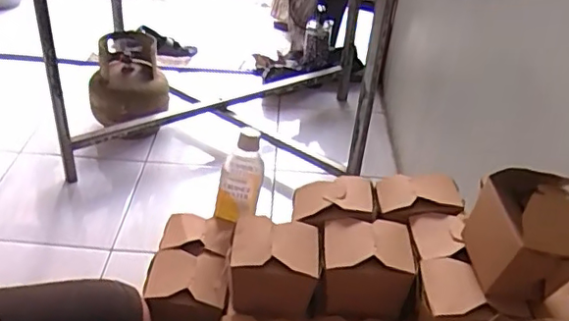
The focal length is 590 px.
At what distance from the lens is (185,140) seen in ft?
6.854

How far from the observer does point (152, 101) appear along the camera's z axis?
1.802 metres

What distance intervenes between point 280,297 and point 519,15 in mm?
934

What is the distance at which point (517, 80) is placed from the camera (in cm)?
153.0

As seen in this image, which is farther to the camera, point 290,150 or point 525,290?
point 290,150

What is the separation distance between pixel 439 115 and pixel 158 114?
33.21 inches

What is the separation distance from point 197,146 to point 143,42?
0.403 meters

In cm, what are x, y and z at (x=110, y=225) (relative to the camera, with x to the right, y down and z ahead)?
(-55.2, 20.5, 182.6)

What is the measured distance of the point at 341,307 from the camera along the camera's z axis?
0.680m

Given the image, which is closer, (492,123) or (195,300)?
(195,300)

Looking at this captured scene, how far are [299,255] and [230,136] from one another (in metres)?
1.364

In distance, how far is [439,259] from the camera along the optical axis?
0.655 metres

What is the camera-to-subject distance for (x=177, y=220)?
82.4 centimetres

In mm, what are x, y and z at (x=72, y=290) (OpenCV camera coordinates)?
(-242, 148, 652)

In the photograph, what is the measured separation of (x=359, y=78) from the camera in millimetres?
2307

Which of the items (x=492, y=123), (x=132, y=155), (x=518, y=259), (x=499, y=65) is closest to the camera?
(x=518, y=259)

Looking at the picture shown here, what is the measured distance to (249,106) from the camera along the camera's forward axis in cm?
211.4

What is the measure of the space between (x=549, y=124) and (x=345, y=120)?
2.407ft

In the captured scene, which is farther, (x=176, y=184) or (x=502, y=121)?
(x=176, y=184)

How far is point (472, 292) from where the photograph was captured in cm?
60.9

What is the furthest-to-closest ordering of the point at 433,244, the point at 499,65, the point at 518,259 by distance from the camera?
the point at 499,65, the point at 433,244, the point at 518,259

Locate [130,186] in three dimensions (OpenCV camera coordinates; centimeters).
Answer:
(-51.1, 8.5, 192.7)

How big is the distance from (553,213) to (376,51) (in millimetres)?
975
